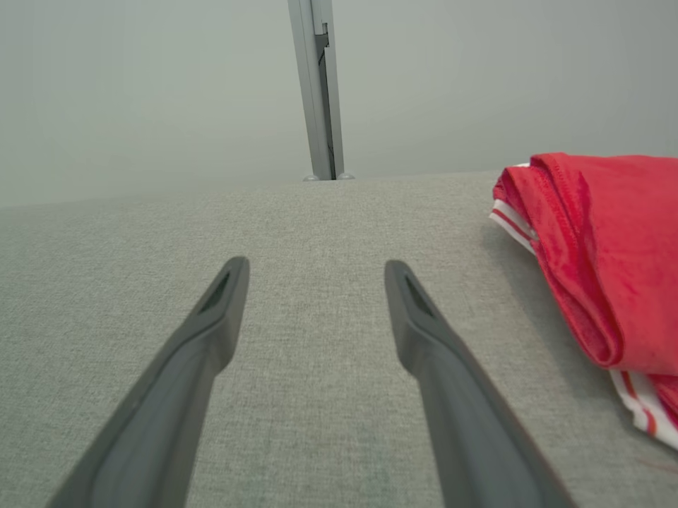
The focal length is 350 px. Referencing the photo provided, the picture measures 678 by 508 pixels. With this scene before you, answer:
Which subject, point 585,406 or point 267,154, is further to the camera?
point 267,154

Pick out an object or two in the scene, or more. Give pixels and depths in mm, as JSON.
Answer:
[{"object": "garment", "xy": [646, 255], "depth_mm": 169}]

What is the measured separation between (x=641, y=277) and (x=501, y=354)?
7.2 centimetres

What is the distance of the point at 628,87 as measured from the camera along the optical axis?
0.557 metres

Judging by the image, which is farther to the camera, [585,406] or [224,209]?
[224,209]

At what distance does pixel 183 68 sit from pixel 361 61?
1.044 ft

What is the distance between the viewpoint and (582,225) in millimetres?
184

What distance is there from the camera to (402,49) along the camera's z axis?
55.7 centimetres

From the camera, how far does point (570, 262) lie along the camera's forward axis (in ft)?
0.584

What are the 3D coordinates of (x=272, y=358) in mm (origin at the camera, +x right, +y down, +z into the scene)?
(-37, 58, 190)

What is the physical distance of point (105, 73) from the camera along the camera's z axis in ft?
1.995

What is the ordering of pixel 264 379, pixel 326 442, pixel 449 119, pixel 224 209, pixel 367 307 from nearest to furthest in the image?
pixel 326 442 → pixel 264 379 → pixel 367 307 → pixel 224 209 → pixel 449 119

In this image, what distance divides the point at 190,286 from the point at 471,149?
0.571 metres

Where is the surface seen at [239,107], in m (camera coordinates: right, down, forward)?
(-0.185, -0.274, 0.634)

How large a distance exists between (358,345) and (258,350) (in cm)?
5.6

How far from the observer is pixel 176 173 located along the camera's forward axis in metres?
0.718

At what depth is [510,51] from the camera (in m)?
0.547

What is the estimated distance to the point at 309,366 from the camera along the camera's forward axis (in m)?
0.184
